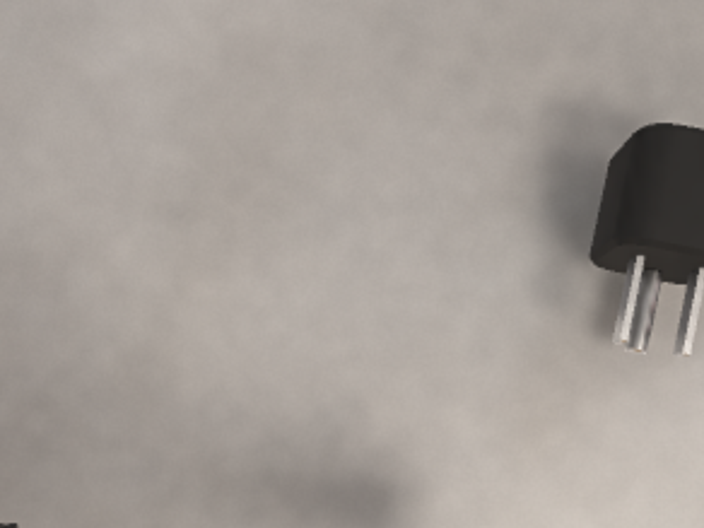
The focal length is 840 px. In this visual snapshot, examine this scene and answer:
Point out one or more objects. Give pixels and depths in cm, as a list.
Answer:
- plug [676, 220]: 17.2 cm

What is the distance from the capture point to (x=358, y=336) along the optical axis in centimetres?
20.6

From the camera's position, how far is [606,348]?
0.663 feet

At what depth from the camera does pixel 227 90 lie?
0.217 metres

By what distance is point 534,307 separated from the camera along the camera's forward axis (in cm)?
20.4

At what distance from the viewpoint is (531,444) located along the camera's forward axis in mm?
199

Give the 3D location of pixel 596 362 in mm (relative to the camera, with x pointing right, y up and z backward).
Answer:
(58, -24, -202)

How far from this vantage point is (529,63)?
214 mm

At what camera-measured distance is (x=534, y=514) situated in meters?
0.197

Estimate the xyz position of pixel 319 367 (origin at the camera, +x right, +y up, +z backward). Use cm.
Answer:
(-0.8, -2.6, -20.5)

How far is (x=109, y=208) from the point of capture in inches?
8.43
